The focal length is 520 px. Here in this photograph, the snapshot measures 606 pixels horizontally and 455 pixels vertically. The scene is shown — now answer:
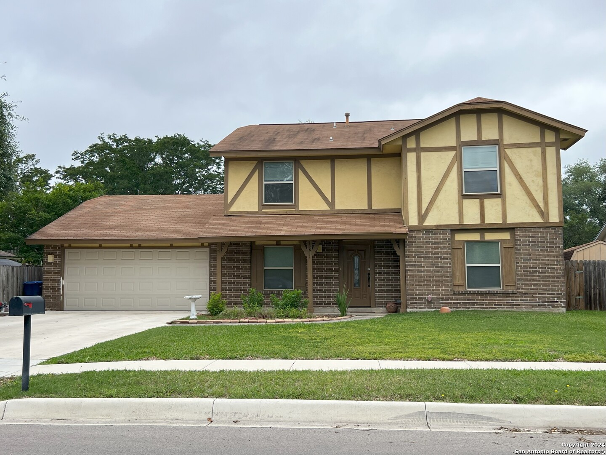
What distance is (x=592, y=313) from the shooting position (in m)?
15.3

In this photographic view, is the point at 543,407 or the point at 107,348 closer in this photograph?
the point at 543,407

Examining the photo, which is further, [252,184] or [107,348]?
[252,184]

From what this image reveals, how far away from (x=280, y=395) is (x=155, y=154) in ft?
136

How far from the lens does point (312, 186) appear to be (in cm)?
1769

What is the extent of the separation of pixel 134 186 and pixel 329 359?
1495 inches

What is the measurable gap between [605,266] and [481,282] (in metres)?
4.38

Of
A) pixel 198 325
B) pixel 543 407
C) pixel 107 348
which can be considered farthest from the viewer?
pixel 198 325

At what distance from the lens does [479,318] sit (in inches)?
536

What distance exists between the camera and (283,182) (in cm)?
1781

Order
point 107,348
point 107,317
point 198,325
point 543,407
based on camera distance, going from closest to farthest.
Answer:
point 543,407, point 107,348, point 198,325, point 107,317

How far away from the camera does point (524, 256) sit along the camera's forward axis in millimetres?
15492

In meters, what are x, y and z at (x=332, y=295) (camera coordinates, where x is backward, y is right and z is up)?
(-16.91, 0.96, -2.20)

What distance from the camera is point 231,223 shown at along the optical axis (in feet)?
57.0

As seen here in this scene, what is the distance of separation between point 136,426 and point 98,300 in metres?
13.5

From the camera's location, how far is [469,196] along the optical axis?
15.8 metres

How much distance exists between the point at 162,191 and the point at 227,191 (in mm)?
27241

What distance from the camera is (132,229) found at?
18.4 m

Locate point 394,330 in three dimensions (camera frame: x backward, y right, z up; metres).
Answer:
(-11.61, 2.04, -2.28)

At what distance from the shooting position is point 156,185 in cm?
4372

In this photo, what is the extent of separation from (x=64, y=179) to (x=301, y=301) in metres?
35.9

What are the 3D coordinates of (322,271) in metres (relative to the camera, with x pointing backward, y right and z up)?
(-17.08, 0.65, -1.43)

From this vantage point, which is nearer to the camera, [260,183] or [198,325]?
[198,325]
